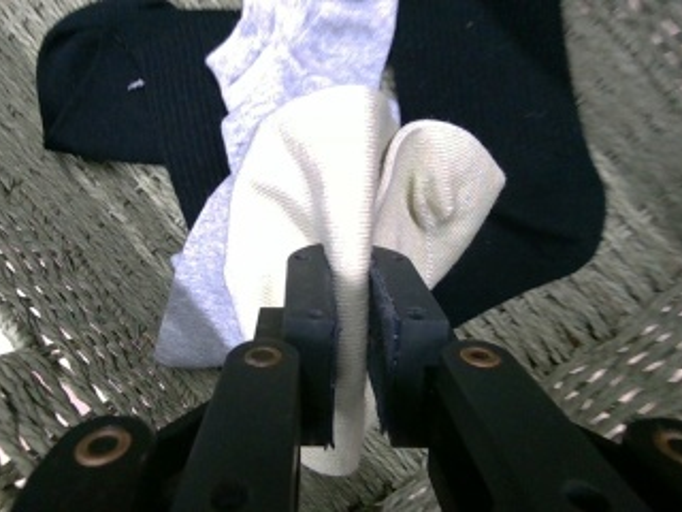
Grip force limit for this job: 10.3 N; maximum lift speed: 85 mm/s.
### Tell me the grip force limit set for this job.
The grip force limit for this job is 10.3 N.

### Q: distance between the spot at column 644, row 259 and the grey sock at column 280, row 43? Answer in cm. Return JSON.
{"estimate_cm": 17.9}

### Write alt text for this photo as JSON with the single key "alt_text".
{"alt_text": "A black two-jaw gripper pinches a cream fabric item above grey and dark garments on a woven surface."}

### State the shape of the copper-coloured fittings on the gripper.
The copper-coloured fittings are round, like small rings.

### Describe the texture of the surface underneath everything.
The surface has a coarse woven texture, like wicker or twisted cord, with small gaps in places.

